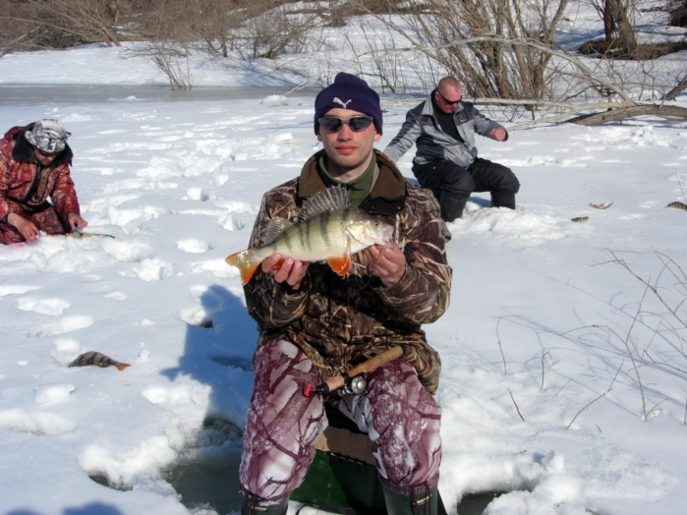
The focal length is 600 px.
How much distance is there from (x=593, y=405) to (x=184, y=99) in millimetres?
13577

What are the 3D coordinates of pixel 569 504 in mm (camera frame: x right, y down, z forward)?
(799, 873, 2113)

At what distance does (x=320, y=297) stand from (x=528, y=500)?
3.42ft

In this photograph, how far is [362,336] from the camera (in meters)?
2.27

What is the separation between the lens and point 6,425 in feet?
8.10

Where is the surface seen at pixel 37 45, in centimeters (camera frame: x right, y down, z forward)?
(-1340, -929, 2625)

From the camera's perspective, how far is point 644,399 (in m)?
2.54

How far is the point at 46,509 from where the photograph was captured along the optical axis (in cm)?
202

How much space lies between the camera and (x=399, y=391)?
6.69 feet

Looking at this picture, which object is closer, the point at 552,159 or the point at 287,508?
the point at 287,508

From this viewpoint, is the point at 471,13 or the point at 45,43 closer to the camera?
the point at 471,13

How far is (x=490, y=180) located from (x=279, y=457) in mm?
3913

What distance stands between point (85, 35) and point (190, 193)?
23.9 meters

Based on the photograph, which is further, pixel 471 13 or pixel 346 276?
pixel 471 13

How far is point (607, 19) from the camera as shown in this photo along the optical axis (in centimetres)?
1207

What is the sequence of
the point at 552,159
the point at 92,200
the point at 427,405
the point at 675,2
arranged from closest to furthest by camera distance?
1. the point at 427,405
2. the point at 92,200
3. the point at 552,159
4. the point at 675,2

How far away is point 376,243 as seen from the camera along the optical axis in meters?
1.81

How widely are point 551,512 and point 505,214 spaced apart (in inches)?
130

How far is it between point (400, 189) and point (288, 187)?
46cm

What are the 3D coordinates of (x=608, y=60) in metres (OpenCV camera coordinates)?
(4.64, -3.44, 10.45)

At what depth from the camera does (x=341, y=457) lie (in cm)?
226

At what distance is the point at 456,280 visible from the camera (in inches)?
157

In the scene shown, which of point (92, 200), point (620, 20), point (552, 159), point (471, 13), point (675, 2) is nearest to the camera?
point (92, 200)
